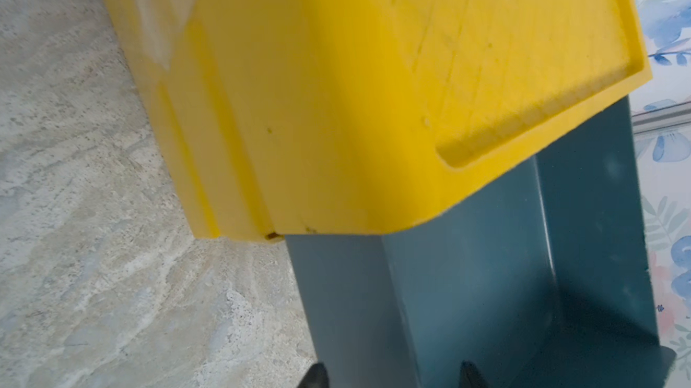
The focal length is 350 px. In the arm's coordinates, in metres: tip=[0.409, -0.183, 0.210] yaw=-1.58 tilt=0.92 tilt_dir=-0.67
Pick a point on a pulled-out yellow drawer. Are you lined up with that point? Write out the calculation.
Pulled-out yellow drawer: pixel (375, 22)
Where the gripper would land if lowered straight down: (220, 301)
Gap right in the image ~ -0.033 m, ignoring height (the point only appears right of the landing spot because of the viewpoint)
Gap up in the image ~ 0.069 m
Image right, in the arm's axes = (cos(yaw), sin(yaw)) = (cos(-1.58), sin(-1.58)) = (-0.009, -1.000)
Image up, in the arm's axes = (-sin(yaw), cos(yaw)) = (1.000, -0.009)
Move = gap right * image right + gap up * image up = -0.033 * (-0.009, -1.000) + 0.069 * (1.000, -0.009) = (0.069, 0.032) m
Goal = tip + move = (0.409, -0.183) + (0.069, 0.032) = (0.478, -0.151) m
Length of the move = sqrt(0.069**2 + 0.032**2) = 0.076 m
Lined up (within 0.02 m)? 0.076 >= 0.02, so no
